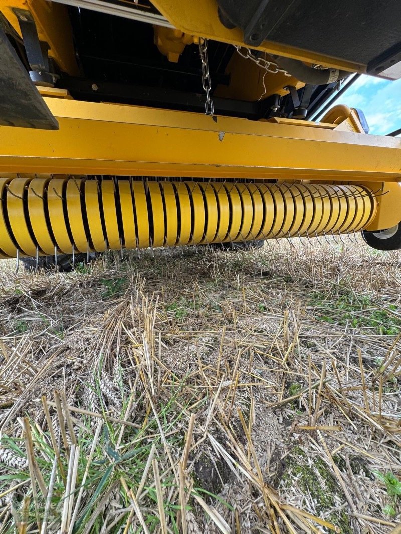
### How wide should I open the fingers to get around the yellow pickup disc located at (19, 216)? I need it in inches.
2.5 in

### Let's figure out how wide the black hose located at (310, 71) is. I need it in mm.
53 mm

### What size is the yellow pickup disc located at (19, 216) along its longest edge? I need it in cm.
29.5 cm

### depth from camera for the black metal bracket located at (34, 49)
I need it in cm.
86.4 cm

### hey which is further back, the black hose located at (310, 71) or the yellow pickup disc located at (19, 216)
the yellow pickup disc

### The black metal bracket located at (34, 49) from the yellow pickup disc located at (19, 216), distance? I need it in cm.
56.8 cm

